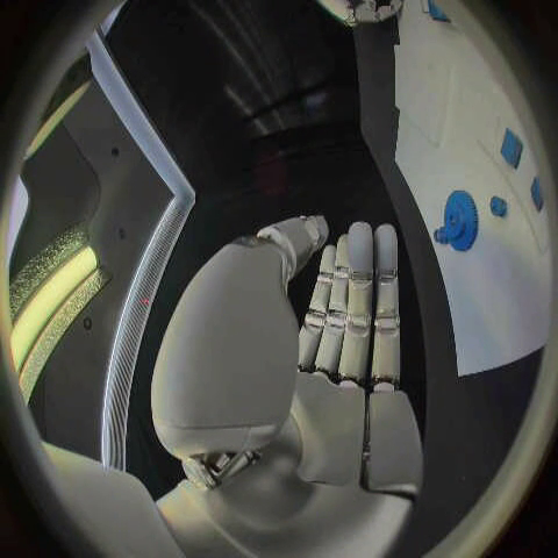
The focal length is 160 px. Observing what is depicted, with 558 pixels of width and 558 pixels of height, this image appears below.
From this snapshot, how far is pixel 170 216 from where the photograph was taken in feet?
4.747

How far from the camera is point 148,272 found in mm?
1214

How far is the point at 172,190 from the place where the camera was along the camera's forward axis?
1493mm

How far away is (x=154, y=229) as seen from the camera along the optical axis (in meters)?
1.304

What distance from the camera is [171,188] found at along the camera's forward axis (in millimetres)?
1482

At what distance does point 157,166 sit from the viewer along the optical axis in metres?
1.325

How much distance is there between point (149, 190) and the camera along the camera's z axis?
1263 mm
